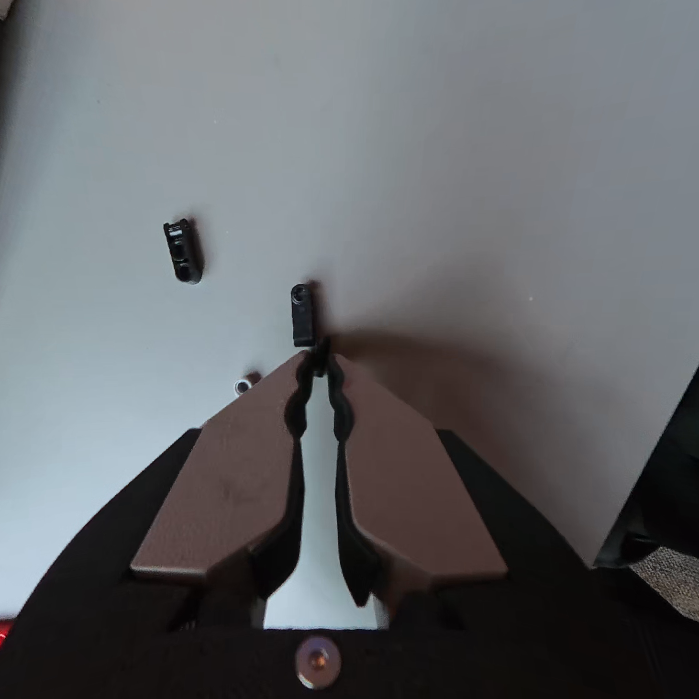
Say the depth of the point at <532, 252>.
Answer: Roughly 0.154m.
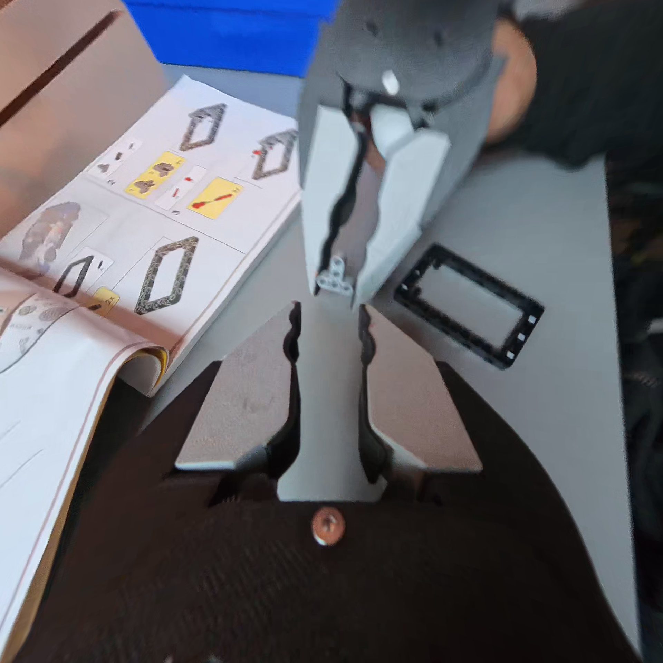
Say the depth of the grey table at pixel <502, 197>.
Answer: Roughly 0.235m.
